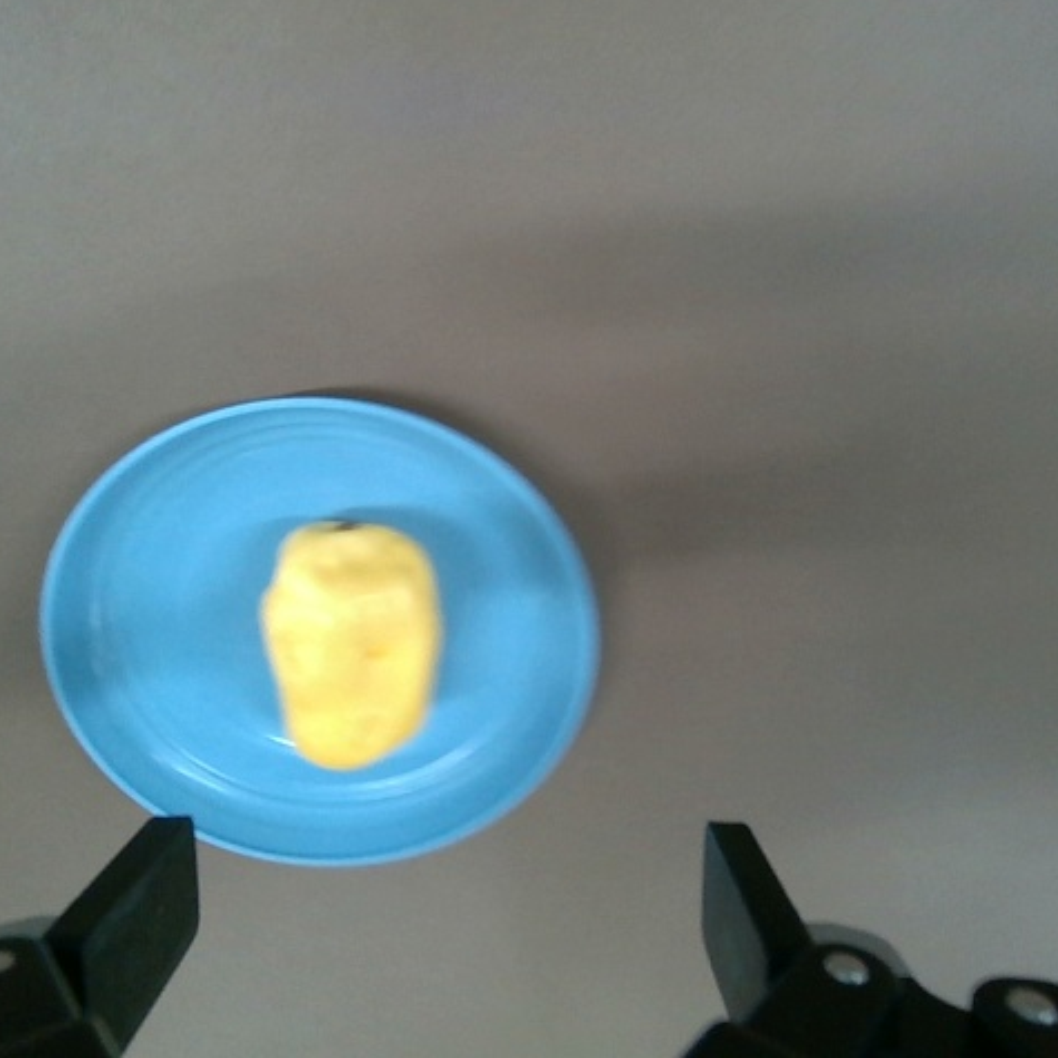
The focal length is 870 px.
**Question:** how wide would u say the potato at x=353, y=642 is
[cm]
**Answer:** ~5.8 cm

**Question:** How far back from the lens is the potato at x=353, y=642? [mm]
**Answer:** ~283 mm

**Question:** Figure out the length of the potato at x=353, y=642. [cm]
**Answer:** ~8.7 cm

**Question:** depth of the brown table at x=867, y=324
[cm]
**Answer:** ~31.1 cm

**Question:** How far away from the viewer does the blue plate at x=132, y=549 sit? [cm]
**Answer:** ~31.1 cm

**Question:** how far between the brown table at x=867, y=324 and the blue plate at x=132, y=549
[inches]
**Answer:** ~11.0 in

